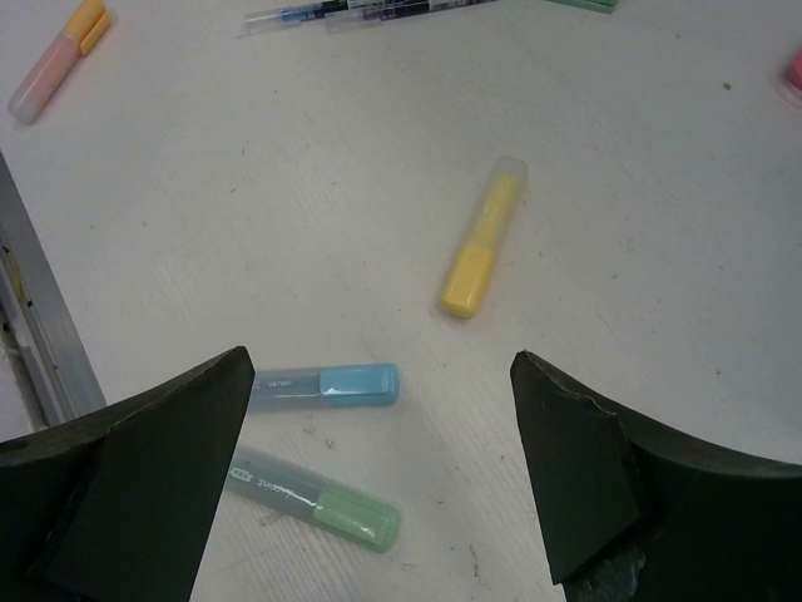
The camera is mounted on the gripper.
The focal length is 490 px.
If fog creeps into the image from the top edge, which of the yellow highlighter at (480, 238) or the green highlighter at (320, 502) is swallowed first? the yellow highlighter
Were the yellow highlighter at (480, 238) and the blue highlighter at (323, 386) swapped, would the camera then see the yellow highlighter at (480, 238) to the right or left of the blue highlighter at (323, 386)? left
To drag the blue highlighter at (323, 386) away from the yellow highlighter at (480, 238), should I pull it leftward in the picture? yes
